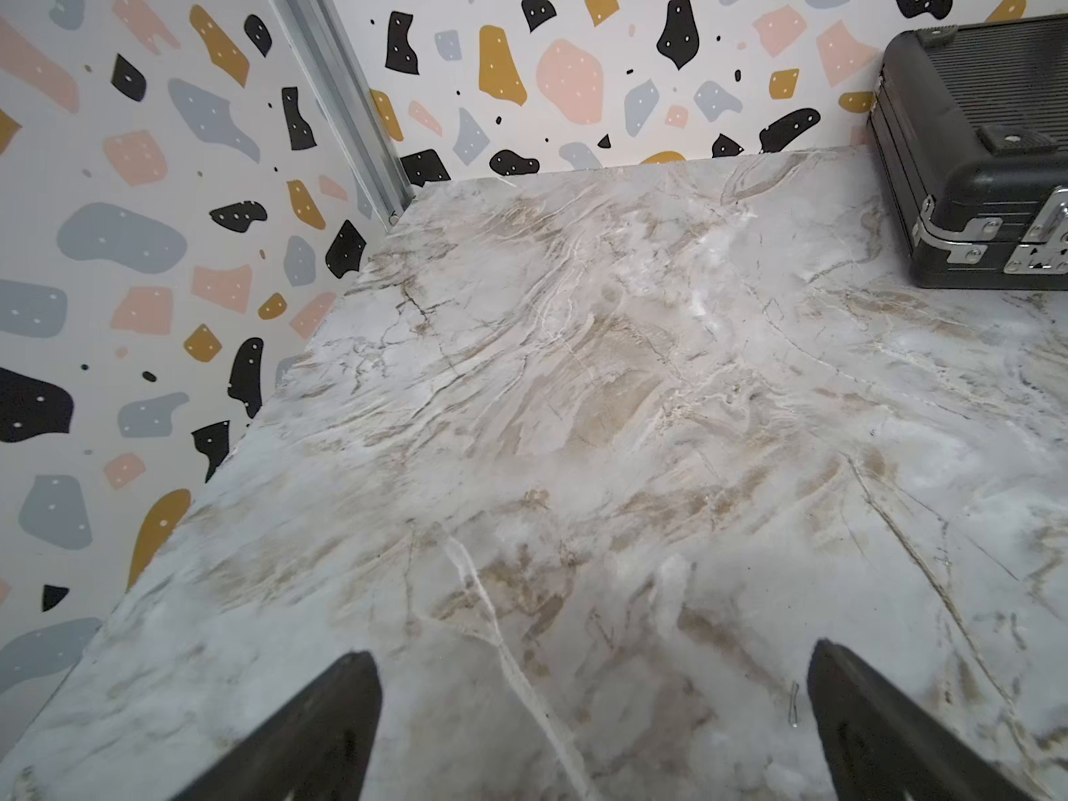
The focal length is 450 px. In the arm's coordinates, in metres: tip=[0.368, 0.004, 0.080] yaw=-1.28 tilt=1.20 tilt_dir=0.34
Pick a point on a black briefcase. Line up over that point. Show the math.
Black briefcase: pixel (1058, 131)
Where the gripper would land: (625, 730)
Error right in the image ≈ 0.221 m
Error up in the image ≈ 0.206 m
Image right, in the arm's axes = (cos(yaw), sin(yaw)) = (cos(-1.28), sin(-1.28)) = (0.287, -0.958)
Image up, in the arm's axes = (-sin(yaw), cos(yaw)) = (0.958, 0.287)
Move = error right × image right + error up × image up = 0.221 × (0.287, -0.958) + 0.206 × (0.958, 0.287) = (0.261, -0.153) m
Target = tip + move = (0.368, 0.004) + (0.261, -0.153) = (0.629, -0.149) m
Distance to move = √(0.261² + (-0.153)²) = 0.303 m
Lined up before moving (within 0.02 m)? 0.303 ≥ 0.02, so no
